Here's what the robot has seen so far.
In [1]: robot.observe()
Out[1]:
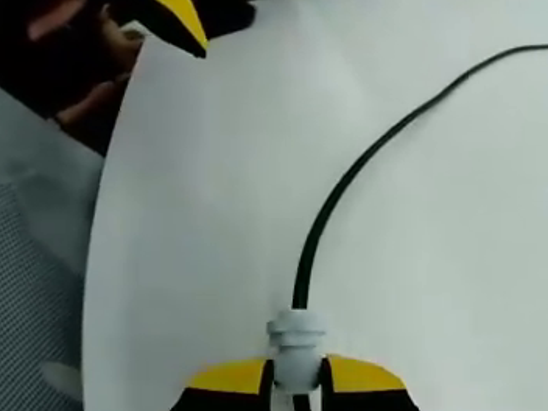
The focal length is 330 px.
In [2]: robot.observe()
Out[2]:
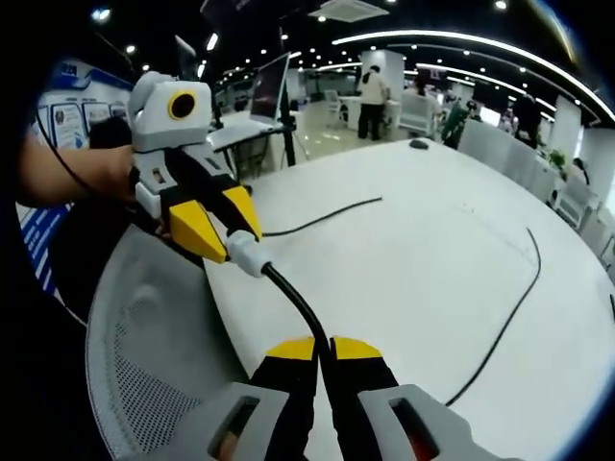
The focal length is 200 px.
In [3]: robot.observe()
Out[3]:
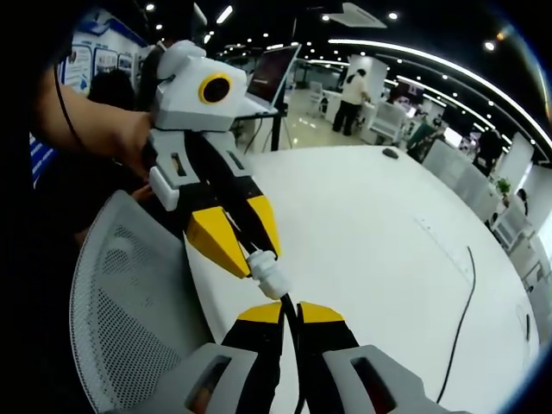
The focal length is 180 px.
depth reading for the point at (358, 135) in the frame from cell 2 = 353cm
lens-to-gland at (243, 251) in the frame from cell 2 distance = 12cm
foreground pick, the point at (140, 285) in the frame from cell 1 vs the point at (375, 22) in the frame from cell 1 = The point at (140, 285) in the frame from cell 1
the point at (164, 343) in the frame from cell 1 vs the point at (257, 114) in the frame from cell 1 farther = The point at (257, 114) in the frame from cell 1
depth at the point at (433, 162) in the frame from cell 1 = 23cm
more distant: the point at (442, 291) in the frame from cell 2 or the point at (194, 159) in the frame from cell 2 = The point at (442, 291) in the frame from cell 2
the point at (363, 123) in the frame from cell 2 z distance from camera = 329cm
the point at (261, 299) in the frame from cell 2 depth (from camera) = 29cm
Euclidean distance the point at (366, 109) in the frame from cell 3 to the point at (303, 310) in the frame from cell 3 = 394cm
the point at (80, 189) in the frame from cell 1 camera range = 27cm
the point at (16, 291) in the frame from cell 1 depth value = 19cm
